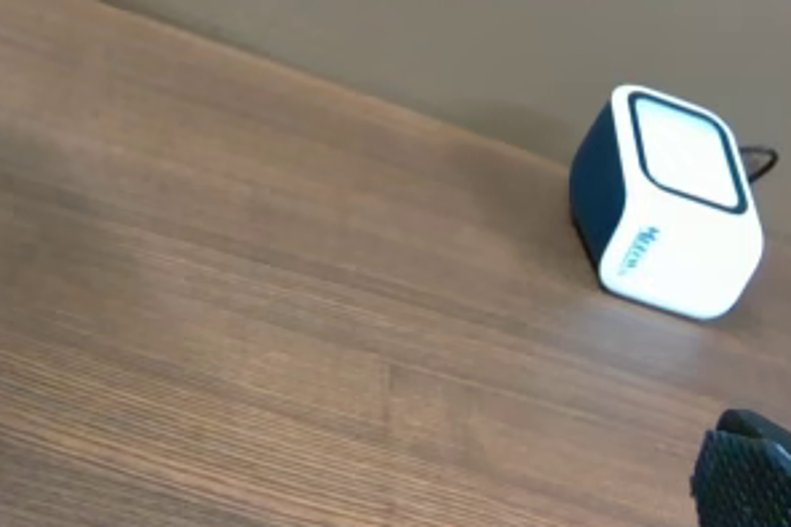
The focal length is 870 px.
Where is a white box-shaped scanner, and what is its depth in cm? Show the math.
Location: (658, 188)
Endpoints: (573, 171), (761, 234)
Size in pixels = √((761 − 573)² + (234 − 171)²) = 198 px
Actual size ≈ 11.5 cm
Distance = focal length × actual size ÷ size in pixels = 870 × 11.5 ÷ 198 = 50.5 cm
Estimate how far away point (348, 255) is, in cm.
45.1
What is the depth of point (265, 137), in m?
0.525
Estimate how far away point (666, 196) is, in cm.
48.8
